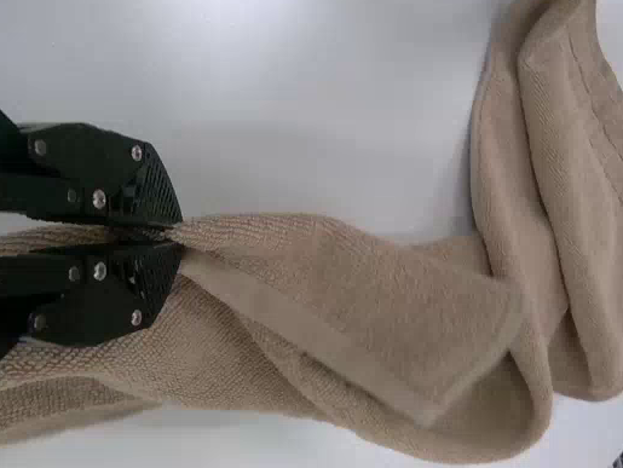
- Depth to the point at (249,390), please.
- 9.1 in
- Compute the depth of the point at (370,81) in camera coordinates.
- 11.8 in
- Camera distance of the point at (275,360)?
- 8.9 in
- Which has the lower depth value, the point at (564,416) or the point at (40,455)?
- the point at (40,455)
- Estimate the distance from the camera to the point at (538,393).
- 11.7 in
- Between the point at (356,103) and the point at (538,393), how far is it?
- 8.6 in
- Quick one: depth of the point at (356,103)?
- 11.6 in
